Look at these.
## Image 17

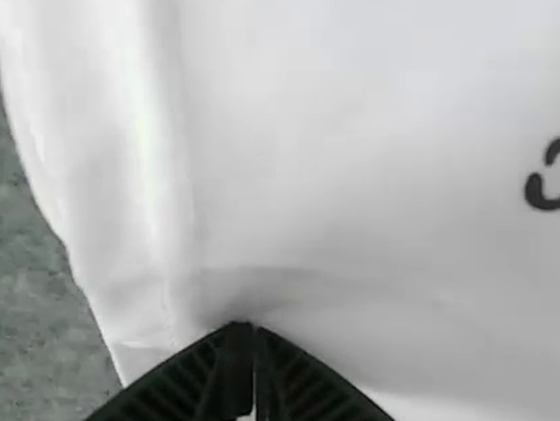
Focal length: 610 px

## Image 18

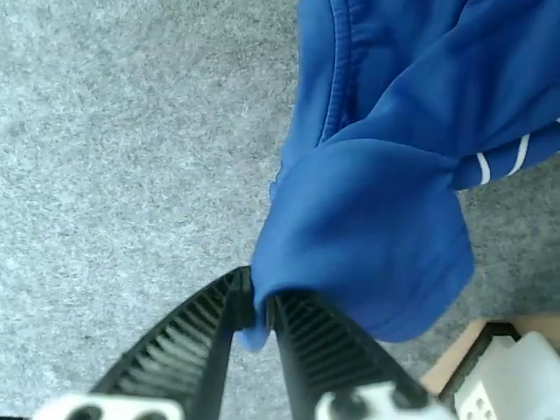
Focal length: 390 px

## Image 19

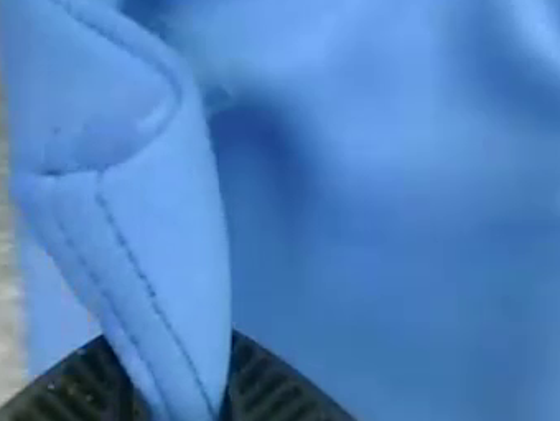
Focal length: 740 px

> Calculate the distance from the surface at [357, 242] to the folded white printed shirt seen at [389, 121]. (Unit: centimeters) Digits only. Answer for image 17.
2.3
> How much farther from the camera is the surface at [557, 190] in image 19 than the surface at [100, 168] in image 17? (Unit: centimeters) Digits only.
4.5
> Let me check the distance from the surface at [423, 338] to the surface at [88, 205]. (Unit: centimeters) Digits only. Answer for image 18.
23.6
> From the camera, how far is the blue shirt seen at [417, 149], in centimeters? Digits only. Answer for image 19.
15.3
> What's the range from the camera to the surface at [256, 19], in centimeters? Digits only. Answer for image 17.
9.3
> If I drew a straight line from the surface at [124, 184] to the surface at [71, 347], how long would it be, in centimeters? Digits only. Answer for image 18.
14.3
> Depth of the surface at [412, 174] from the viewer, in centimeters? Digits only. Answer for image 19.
15.4
